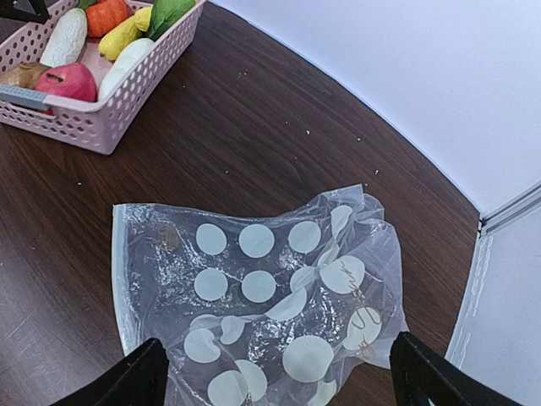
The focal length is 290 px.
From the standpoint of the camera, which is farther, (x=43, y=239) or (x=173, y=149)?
(x=173, y=149)

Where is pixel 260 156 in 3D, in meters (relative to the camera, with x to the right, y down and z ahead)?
(-0.016, -0.054, 0.338)

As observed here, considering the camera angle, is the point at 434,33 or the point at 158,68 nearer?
the point at 158,68

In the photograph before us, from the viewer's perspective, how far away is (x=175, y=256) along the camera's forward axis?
24.8 cm

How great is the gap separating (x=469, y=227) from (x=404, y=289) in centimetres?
21.2

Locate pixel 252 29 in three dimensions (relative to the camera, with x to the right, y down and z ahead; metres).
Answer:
(-0.043, -0.333, 0.487)

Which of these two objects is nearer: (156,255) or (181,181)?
(156,255)

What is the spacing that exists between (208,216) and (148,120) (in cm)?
15.8

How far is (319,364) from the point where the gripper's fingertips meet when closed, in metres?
0.07

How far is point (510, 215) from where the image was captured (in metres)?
0.41

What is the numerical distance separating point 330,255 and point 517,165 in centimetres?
42.5

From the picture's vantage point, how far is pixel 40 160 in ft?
0.80

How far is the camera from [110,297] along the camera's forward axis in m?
0.21

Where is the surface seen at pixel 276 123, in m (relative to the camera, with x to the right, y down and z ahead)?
(0.003, -0.103, 0.373)

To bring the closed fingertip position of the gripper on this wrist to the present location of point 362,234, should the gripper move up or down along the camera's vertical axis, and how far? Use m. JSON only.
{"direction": "up", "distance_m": 0.029}

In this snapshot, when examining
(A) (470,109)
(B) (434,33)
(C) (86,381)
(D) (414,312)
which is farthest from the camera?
(A) (470,109)

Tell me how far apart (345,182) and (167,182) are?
215 mm

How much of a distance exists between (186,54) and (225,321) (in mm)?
388

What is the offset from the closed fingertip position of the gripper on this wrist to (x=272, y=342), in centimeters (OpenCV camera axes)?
(-0.3, 2.8, 6.2)

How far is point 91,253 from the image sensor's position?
8.84 inches

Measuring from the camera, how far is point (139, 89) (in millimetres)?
284

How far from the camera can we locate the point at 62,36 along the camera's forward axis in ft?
0.88

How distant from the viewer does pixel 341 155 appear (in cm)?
38.2

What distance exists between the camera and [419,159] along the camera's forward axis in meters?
0.45

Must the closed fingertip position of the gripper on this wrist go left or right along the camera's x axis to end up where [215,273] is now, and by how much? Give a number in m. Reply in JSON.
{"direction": "left", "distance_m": 0.053}

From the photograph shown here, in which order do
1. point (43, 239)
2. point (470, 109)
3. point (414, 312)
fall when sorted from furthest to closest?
point (470, 109)
point (414, 312)
point (43, 239)

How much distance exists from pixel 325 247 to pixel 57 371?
256 mm
